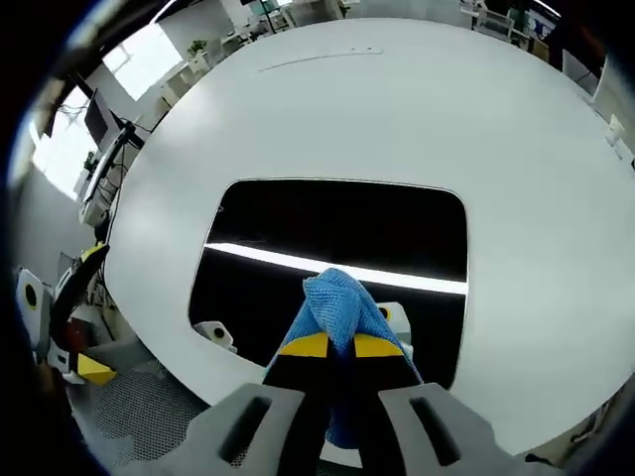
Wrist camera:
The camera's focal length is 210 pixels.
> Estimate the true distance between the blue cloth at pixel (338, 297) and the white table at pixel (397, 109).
Roughly 232 mm.
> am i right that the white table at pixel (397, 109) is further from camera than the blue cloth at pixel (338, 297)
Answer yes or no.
Yes
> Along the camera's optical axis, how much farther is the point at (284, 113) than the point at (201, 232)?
About 46 mm further away.
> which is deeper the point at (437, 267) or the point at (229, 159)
The point at (229, 159) is the more distant one.
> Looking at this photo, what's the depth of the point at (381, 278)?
Looks like 141 mm.
